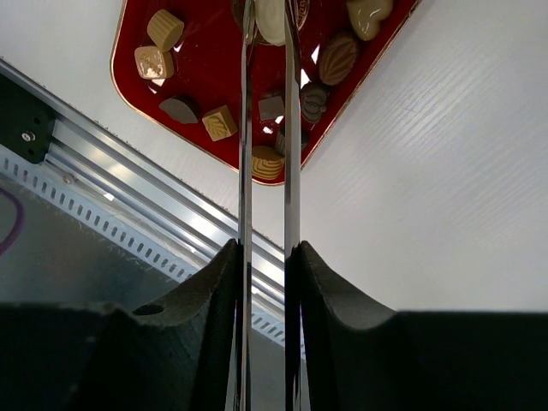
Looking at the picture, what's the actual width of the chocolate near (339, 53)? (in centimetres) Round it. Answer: approx. 2 centimetres
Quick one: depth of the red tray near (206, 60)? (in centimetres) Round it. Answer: approx. 25 centimetres
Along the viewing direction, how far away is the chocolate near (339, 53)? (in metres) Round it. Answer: approx. 0.22 metres
